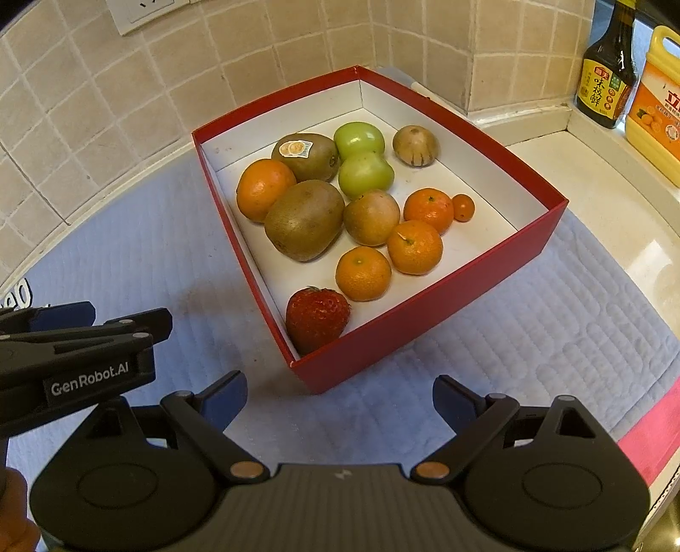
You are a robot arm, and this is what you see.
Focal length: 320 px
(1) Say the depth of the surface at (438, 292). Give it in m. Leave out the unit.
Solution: 0.174
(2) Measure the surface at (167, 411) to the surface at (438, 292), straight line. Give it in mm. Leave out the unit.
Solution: 147
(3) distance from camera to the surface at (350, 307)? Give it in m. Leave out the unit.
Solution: 0.230
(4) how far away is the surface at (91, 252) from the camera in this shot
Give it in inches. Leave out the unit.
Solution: 12.3
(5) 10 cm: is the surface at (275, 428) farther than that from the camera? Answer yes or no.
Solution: Yes
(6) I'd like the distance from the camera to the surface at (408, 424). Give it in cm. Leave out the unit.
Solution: 19.2
